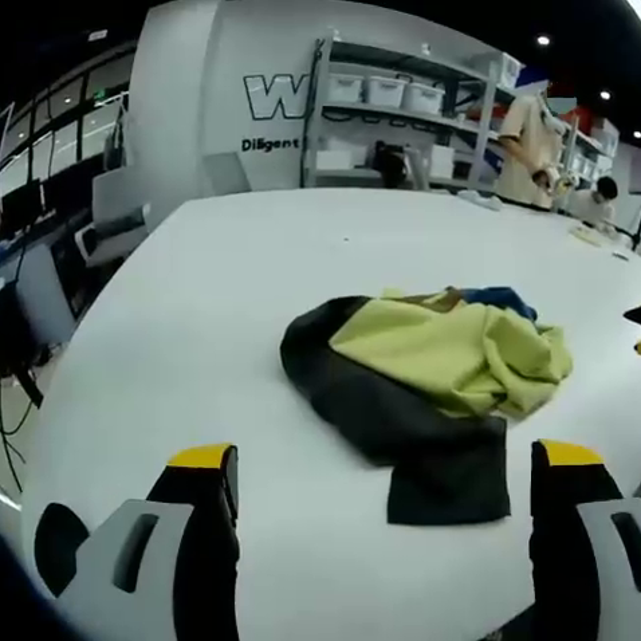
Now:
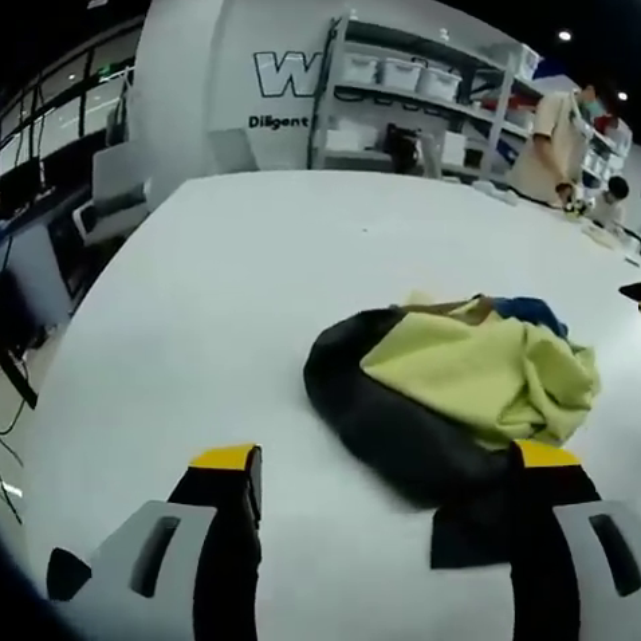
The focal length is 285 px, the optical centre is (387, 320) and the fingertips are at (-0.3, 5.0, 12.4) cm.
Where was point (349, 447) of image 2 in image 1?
[318, 411]
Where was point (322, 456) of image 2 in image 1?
[294, 422]
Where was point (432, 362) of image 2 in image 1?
[396, 341]
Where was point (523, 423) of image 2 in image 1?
[484, 392]
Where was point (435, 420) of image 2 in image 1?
[398, 390]
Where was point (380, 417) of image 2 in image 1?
[346, 387]
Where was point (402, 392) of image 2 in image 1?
[368, 366]
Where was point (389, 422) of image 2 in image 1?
[351, 387]
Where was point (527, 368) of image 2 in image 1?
[486, 343]
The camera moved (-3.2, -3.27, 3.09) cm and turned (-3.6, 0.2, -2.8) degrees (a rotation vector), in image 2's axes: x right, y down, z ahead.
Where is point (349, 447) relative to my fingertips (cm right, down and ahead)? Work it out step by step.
Match in image 1: (318, 411)
Lens distortion: small
Without the rotation = (318, 411) rotated by (3.6, -0.2, 2.8) degrees = (314, 388)
Shift in y = 388 − 447 = -59 px
Pixels from centre = 388 − 320 = 68 px
Depth = (focal length × move down − pixels from centre × move ahead) / shift = (285 × (-3.27) − 68 × 3.09) / (-59) = (-931.95 − 210.12) / (-59) = -1142.07 / (-59) = 19.4 cm
Right of the camera ≈ -2.8 cm
Down from the camera ≈ 9.3 cm
Offset = (right, down, depth) − fingertips = (-2.8, 9.3, 19.4) − (-0.3, 5.0, 12.4) = (-2.5, 4.3, 7.0) cm
Would closing now pinch that exact spot? no
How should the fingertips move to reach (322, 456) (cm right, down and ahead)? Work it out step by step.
Match in image 1: (294, 422)
Lens distortion: too large to triangulate
Estimated depth ≈ 18.1 cm
Right of the camera ≈ -4.6 cm
Down from the camera ≈ 9.7 cm
Offset = (right, down, depth) − fingertips = (-4.6, 9.7, 18.1) − (-0.3, 5.0, 12.4) = (-4.3, 4.7, 5.7) cm
Would closing now pinch that exact spot? no
